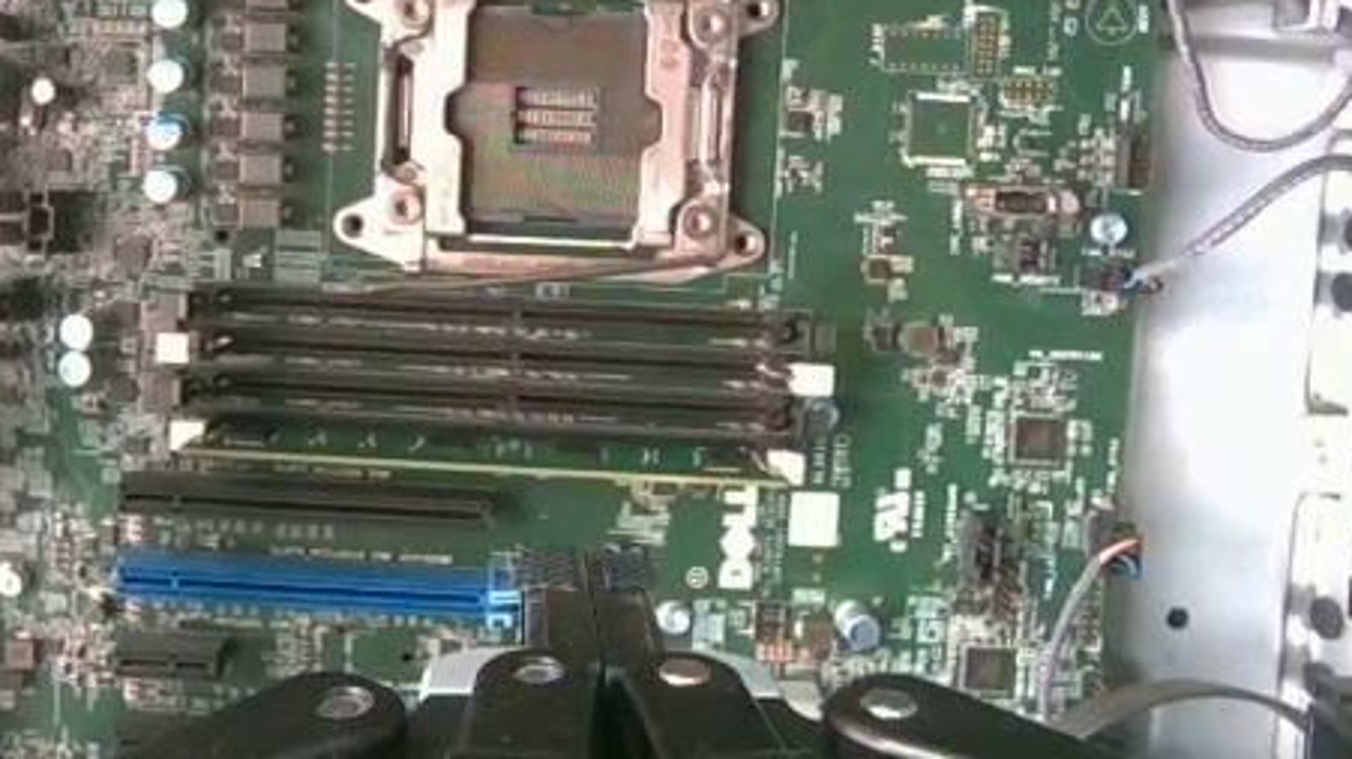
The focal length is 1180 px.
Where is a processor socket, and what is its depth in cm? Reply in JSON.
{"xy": [556, 88], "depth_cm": 28.5}
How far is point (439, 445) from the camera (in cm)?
29.2
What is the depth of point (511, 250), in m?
0.288
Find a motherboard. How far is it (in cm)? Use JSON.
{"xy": [481, 178], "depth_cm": 28.6}
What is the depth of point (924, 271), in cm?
28.8
